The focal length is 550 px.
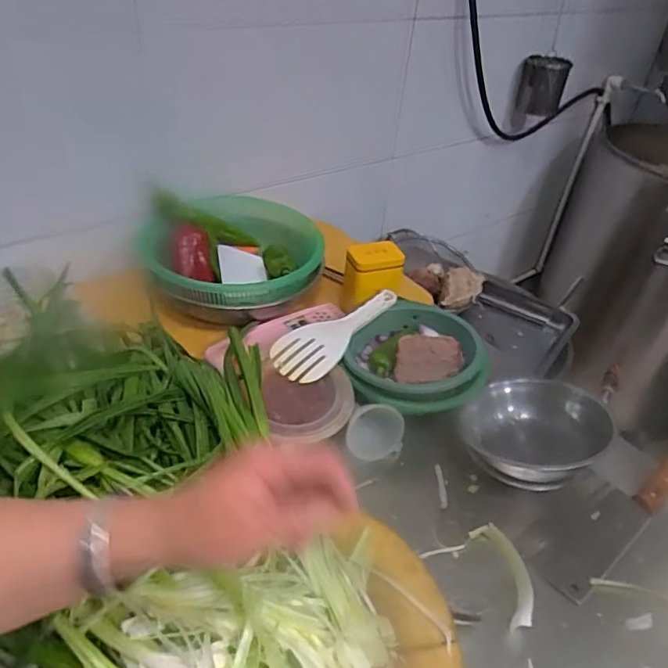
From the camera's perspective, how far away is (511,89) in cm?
143.7

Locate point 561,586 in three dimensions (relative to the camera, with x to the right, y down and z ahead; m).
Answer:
(0.273, 0.303, 0.660)

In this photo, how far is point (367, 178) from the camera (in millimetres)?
1353

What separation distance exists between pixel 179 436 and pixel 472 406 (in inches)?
17.02

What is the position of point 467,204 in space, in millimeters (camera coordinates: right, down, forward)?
(404, -392, 1663)

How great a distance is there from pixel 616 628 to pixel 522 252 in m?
1.558

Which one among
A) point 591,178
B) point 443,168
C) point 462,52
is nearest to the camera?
point 462,52

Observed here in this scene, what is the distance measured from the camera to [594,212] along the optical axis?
1691mm

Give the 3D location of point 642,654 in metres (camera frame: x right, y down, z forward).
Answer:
(0.337, 0.350, 0.601)

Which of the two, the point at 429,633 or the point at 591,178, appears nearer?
the point at 429,633

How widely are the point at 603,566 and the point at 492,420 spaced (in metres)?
0.230

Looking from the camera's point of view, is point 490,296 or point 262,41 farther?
point 490,296

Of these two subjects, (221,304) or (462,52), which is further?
(462,52)

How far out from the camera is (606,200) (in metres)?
1.630

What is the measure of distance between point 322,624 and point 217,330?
531mm

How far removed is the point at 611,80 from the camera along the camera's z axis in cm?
167.7

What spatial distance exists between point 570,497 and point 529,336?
0.598m

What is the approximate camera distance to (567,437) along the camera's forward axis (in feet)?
2.535

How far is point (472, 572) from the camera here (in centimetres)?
66.5

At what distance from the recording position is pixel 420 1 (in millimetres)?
1100

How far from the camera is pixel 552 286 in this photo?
1904 mm

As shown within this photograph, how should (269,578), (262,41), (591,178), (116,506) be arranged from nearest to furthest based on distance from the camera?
(116,506) → (269,578) → (262,41) → (591,178)

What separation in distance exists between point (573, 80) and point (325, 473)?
5.678 ft
